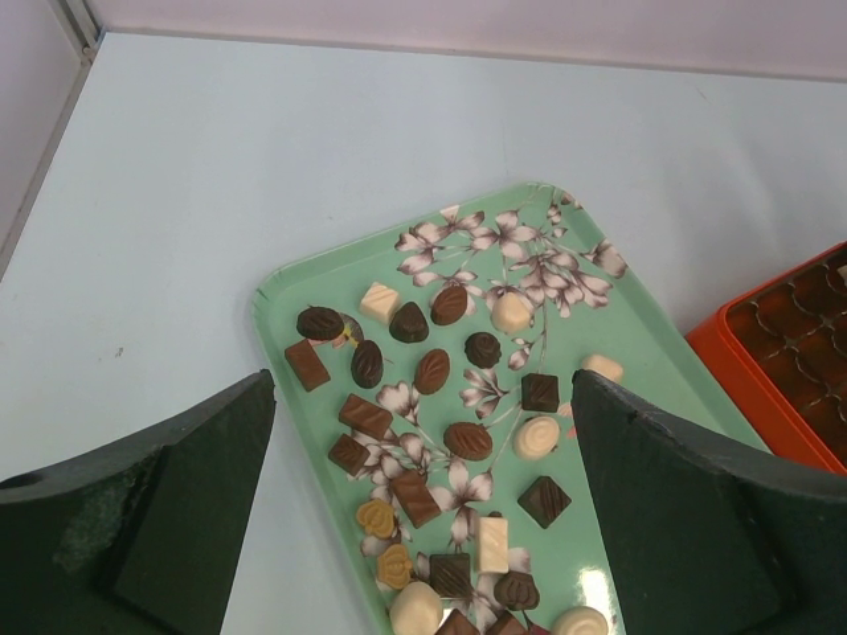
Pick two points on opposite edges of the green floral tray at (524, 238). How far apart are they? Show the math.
Actual size ≈ 32.8 cm
Edges: (440, 211), (596, 608)
Size in pixels = √((596 − 440)² + (608 − 211)²) = 427 px
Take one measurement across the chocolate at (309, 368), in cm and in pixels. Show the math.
Actual size ≈ 3.7 cm
Edges: (294, 344), (319, 385)
Size in pixels = √((319 − 294)² + (385 − 344)²) = 48 px
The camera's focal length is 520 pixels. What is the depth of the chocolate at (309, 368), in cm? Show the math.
Distance = focal length × actual size / size in pixels = 520 × 3.7 / 48 = 40.1 cm
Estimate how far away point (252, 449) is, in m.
0.131
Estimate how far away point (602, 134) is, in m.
0.554
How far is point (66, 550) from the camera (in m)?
0.065
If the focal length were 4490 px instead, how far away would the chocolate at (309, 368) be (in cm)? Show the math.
Distance = focal length × actual size / size in pixels = 4490 × 3.7 / 48 = 346.1 cm
